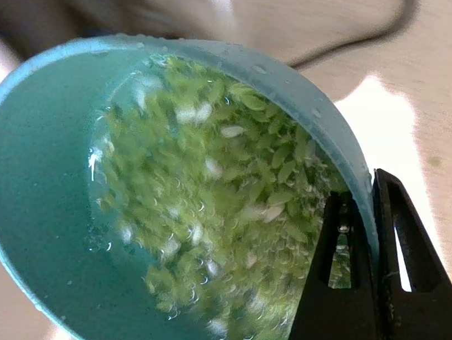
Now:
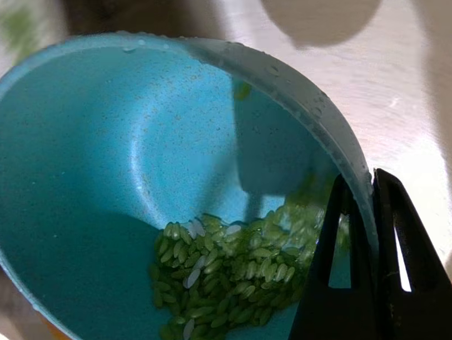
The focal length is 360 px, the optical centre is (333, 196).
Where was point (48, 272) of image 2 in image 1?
moved
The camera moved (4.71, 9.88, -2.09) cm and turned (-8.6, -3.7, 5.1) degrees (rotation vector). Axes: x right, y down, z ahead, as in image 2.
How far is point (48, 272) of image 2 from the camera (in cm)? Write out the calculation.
In image 1: it moved, so can't triangulate
Estimated depth ≈ 14.0 cm
